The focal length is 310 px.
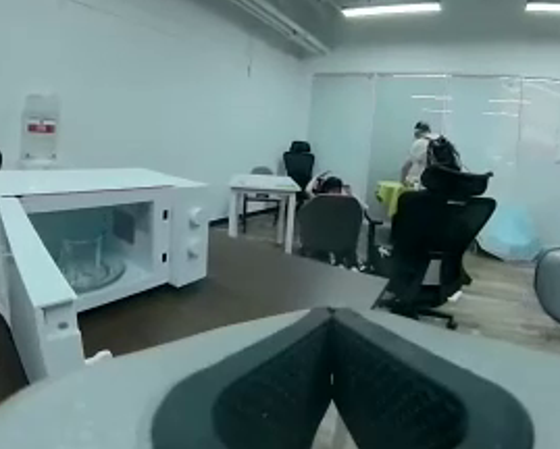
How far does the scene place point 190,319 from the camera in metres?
0.673

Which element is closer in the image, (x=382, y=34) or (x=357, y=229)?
(x=357, y=229)

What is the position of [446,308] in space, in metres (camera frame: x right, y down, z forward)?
(1.234, 0.687, 2.215)

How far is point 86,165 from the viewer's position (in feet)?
8.152

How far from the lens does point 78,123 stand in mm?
2324

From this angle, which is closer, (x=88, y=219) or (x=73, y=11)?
(x=88, y=219)

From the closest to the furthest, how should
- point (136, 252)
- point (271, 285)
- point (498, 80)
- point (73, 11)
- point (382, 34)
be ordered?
1. point (136, 252)
2. point (271, 285)
3. point (73, 11)
4. point (498, 80)
5. point (382, 34)

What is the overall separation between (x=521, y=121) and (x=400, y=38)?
2.151 m

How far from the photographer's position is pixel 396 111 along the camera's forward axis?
4.156m

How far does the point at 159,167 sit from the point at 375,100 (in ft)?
10.408

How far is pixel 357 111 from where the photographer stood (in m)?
4.481

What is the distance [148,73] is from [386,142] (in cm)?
328.6

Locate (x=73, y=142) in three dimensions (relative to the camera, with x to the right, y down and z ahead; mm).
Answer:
(-1707, -599, 2347)

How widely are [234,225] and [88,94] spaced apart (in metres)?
1.643

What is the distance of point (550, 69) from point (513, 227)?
88.84 inches

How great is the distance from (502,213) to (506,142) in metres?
1.012

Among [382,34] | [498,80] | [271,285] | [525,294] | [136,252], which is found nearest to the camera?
[136,252]

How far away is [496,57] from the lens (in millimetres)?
3252

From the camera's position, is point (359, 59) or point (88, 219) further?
point (359, 59)

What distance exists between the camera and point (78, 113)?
230.1 centimetres

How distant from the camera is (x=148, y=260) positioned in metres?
0.734

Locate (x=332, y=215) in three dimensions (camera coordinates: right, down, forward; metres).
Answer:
(0.344, -0.057, 2.092)

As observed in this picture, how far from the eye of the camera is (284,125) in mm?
4663
